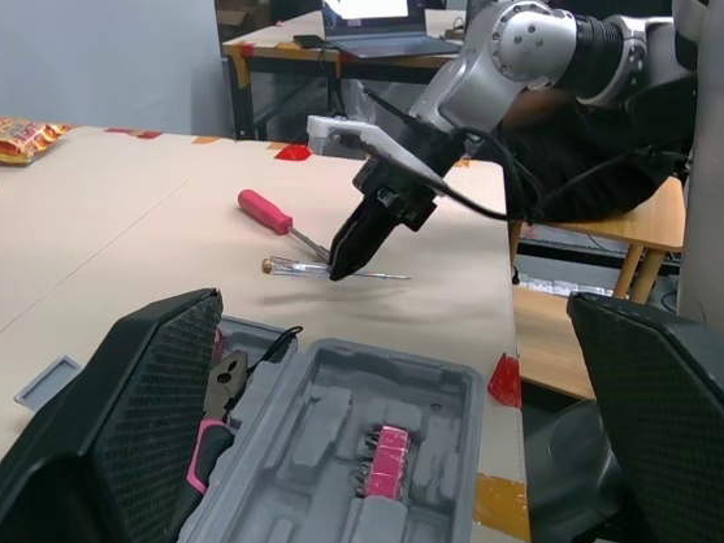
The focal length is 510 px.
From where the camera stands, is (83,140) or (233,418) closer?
(233,418)

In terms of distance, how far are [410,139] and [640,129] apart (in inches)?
7.04

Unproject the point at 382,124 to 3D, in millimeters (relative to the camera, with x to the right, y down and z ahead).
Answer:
(17, -113, 386)

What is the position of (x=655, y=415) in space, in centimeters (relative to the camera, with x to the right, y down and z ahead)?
(4.3, 2.1, 7.5)

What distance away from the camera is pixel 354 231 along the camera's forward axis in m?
0.402

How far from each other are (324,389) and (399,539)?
0.357 feet

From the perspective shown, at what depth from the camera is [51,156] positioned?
68.3 centimetres

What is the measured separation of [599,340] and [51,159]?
0.764m

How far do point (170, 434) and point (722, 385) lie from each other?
0.246 ft

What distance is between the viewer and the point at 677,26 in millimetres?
345

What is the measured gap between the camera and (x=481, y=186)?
63.8 cm

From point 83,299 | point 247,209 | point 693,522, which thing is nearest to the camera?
point 693,522

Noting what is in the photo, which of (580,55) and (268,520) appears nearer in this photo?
(268,520)

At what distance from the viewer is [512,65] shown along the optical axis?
35.9 centimetres

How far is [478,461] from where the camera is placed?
0.309 metres

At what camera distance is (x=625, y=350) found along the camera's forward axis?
8.3 cm

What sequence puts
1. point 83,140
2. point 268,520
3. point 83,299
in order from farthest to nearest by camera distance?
1. point 83,140
2. point 83,299
3. point 268,520

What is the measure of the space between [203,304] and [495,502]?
25.5 cm

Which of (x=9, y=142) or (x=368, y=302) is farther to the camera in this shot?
(x=9, y=142)

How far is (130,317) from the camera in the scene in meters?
0.078

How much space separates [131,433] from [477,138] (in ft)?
1.199

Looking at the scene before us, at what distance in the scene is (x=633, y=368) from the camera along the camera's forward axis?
3.18 inches

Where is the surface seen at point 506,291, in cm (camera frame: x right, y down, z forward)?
(13.0, 1.8, 45.8)
